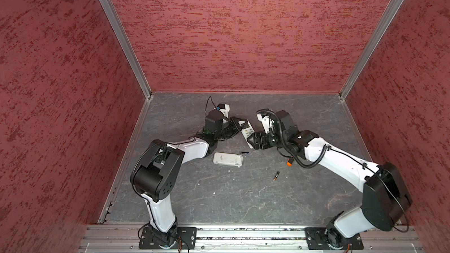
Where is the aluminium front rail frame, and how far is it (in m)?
(92, 238), 0.772 m
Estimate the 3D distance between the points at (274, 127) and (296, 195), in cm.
36.3
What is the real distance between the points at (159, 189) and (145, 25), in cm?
78.8
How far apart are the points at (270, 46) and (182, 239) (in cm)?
91.4
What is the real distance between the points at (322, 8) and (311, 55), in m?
0.24
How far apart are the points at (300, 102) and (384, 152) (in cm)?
46.9
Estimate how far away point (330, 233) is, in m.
0.66
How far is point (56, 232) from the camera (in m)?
0.64
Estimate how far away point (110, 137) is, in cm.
90.6
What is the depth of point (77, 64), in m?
0.73
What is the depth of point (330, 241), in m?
0.72
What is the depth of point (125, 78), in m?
1.04
